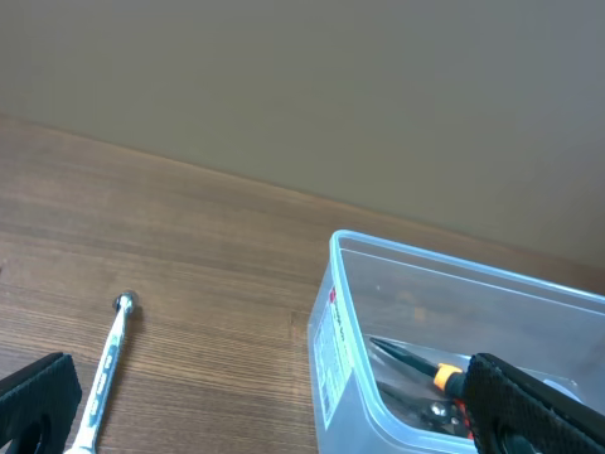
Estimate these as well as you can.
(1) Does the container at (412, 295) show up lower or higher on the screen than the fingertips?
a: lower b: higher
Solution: b: higher
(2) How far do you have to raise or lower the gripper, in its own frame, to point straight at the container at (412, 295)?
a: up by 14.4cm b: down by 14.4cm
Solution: b: down by 14.4cm
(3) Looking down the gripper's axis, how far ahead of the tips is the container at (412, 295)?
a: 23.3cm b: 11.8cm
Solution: a: 23.3cm
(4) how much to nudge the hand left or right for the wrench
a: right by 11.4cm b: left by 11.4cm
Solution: b: left by 11.4cm
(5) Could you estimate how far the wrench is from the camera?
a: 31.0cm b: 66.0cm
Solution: a: 31.0cm
